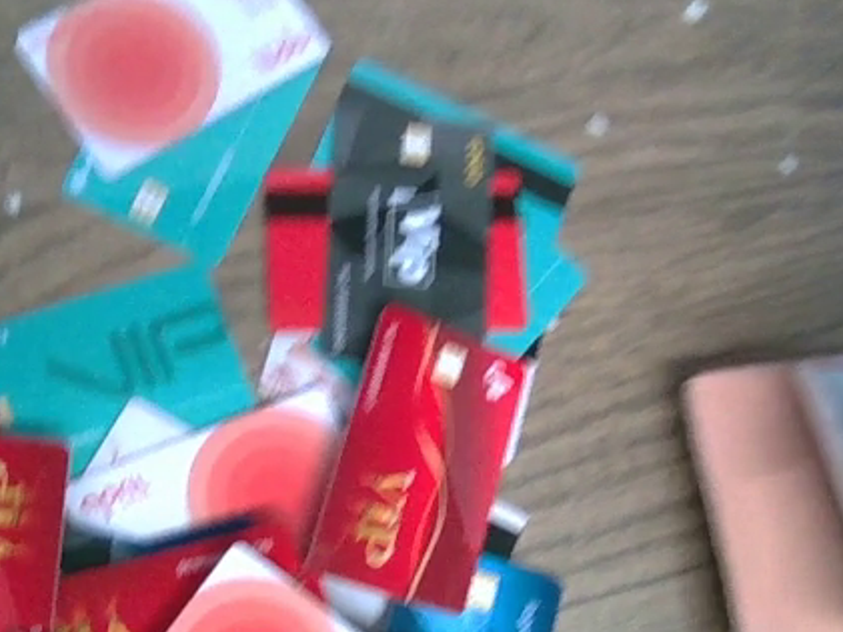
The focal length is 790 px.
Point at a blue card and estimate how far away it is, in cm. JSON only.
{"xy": [63, 367], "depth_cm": 23.6}
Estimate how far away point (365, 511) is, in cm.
23.8
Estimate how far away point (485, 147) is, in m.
0.266
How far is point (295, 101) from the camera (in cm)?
25.7
